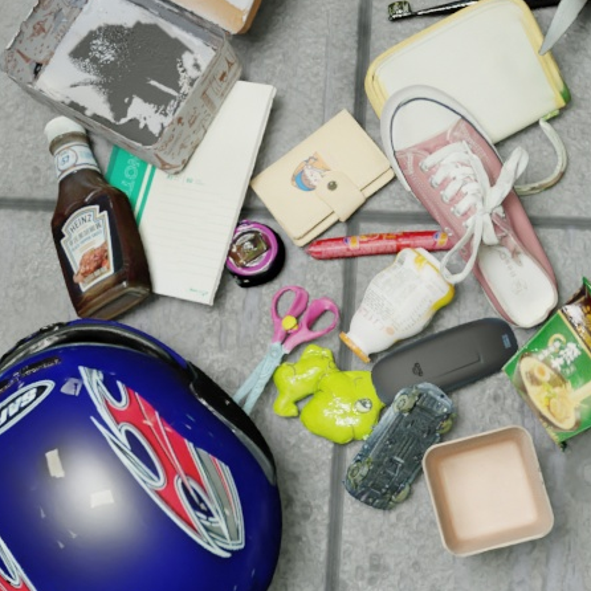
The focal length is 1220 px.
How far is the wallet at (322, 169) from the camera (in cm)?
111.9
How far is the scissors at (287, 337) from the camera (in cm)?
107.6
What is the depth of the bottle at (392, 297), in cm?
107.2
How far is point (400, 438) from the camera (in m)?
1.030
